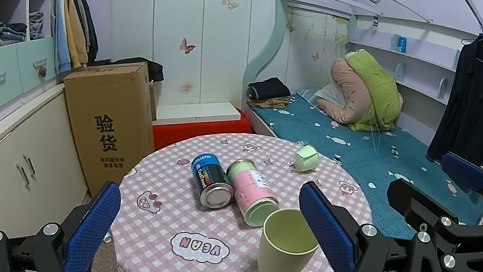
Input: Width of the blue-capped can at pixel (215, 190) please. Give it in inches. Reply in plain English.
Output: To grasp the blue-capped can at pixel (215, 190), the gripper must open about 2.3in.
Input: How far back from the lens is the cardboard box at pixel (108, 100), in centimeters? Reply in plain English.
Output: The cardboard box at pixel (108, 100) is at a depth of 108.3cm.
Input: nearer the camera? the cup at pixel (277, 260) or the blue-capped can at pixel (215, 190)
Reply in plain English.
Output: Comparing how far the cup at pixel (277, 260) and the blue-capped can at pixel (215, 190) are from the camera, the nearer is the cup.
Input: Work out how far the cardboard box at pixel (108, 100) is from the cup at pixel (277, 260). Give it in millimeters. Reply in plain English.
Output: The segment joining the cardboard box at pixel (108, 100) and the cup at pixel (277, 260) has a length of 1086mm.
